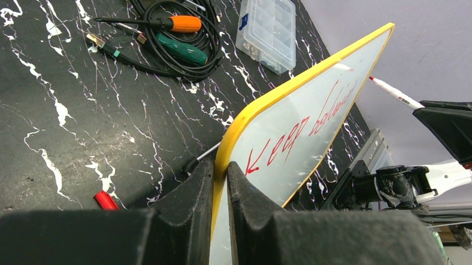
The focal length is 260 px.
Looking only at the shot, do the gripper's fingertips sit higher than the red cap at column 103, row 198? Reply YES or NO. YES.
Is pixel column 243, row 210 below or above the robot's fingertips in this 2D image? Pixel column 243, row 210 appears below the robot's fingertips in the 2D image.
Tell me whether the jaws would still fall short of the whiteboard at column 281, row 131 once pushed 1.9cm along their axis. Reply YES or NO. YES
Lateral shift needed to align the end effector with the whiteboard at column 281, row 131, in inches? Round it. That's 2in to the right.
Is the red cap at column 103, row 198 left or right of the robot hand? Left, no doubt.
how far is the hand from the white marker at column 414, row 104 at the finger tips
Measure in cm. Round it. 30cm.
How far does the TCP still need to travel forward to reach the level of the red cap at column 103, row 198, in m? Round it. About 0.05m.
